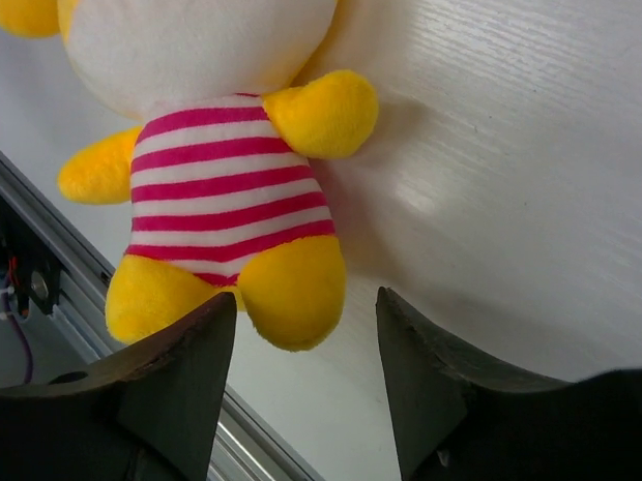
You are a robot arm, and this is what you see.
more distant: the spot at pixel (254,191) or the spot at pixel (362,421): the spot at pixel (362,421)
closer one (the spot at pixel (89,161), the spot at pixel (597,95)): the spot at pixel (597,95)
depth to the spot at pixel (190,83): 13.8 cm
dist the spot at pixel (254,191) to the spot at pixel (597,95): 11.2 cm
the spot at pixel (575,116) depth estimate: 12.8 cm
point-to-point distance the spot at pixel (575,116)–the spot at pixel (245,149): 10.6 cm
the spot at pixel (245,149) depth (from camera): 13.9 cm
